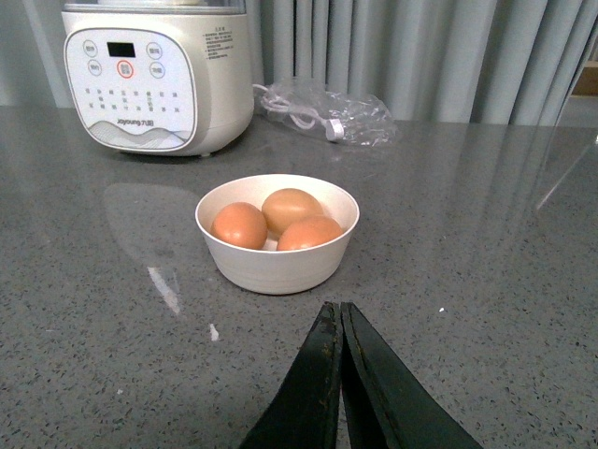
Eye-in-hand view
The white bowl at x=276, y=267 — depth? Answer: Close to 23.5 cm.
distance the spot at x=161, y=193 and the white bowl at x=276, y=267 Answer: Estimated: 22.5 cm.
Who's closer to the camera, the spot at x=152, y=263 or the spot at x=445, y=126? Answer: The spot at x=152, y=263 is the nearer one.
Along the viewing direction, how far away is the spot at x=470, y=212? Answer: The camera is 37.7 cm from the spot at x=470, y=212.
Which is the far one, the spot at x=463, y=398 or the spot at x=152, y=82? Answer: Farther: the spot at x=152, y=82
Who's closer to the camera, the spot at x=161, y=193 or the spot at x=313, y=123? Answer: The spot at x=161, y=193 is nearer the lens.
